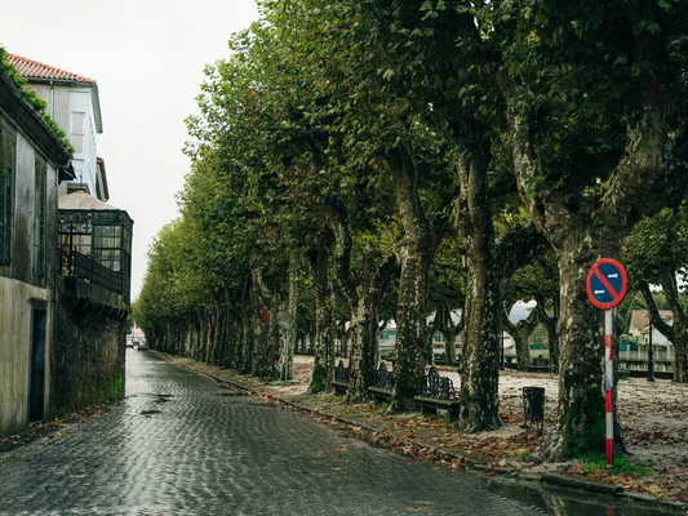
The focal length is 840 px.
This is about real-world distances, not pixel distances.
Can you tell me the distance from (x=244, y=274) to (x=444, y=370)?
12.3m

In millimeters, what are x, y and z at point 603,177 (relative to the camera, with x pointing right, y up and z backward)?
(4025, 1251, -12959)

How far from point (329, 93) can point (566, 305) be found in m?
9.32

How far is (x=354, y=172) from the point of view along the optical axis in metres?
21.1

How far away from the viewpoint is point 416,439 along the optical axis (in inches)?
573

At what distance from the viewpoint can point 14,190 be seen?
51.4 ft

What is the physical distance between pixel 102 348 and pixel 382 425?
39.5ft

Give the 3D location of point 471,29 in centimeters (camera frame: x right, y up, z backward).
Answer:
(208, 374, -1363)

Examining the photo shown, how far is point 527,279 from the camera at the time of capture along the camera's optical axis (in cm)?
3989

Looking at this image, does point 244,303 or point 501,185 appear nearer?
point 501,185

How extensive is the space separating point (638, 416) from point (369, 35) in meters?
10.6

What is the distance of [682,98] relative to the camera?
10.5m

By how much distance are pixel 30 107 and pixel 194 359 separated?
62.2 m

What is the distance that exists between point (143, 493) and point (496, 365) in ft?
25.1

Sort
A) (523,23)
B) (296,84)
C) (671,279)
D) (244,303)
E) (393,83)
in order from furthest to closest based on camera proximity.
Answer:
1. (244,303)
2. (671,279)
3. (296,84)
4. (393,83)
5. (523,23)

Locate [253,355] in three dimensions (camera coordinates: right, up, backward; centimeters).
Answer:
(-459, -495, -4245)

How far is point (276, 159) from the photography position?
23.1 m

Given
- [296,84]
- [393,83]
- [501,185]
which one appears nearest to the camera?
[393,83]

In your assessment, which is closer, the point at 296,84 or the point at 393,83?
the point at 393,83

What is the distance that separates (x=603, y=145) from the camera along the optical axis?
1187cm

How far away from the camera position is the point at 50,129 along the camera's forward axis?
57.5 feet

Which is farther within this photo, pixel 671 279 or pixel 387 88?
pixel 671 279

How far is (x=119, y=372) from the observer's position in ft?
94.6
